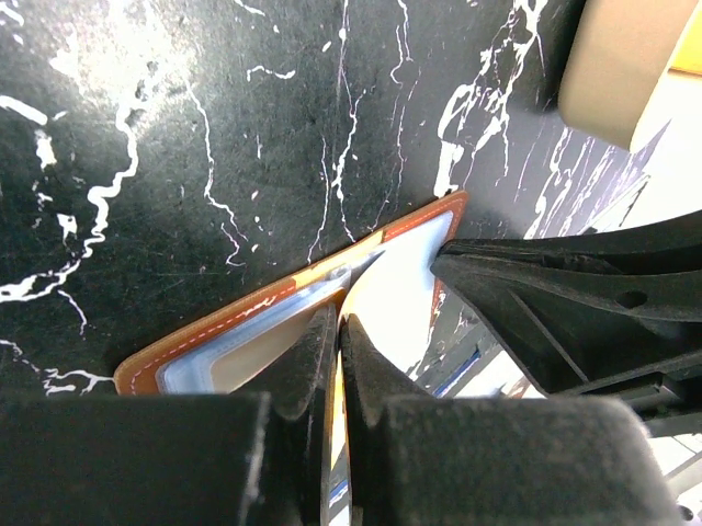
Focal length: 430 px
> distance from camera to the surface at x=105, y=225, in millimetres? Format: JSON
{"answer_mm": 86}
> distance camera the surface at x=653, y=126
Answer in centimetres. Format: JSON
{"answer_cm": 22.8}
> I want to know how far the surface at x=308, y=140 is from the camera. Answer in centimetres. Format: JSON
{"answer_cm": 11.4}
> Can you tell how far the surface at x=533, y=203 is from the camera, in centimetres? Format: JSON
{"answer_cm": 29.2}
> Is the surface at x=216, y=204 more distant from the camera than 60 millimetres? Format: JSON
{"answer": true}
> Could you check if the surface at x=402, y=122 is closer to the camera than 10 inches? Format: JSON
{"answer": true}
